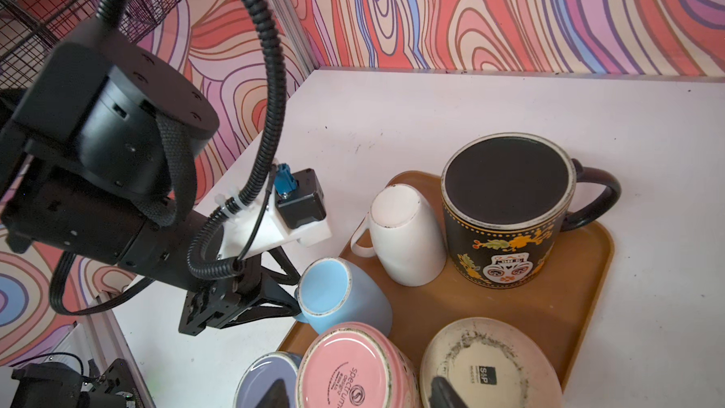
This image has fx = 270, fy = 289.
**Suppose the black mug at (x=508, y=180) gets bumped rightward in the photo. Does that move it toward the centre?**
no

**If this photo were rotated 180 degrees, which would then sit nearer the top edge, the black mug at (x=508, y=180) or the light blue mug at (x=338, y=294)?**
the light blue mug

**A guess about which side of the light blue mug at (x=338, y=294) the black mug at (x=508, y=180) is on turned out correct. Which side was guessed, left or right?**
right

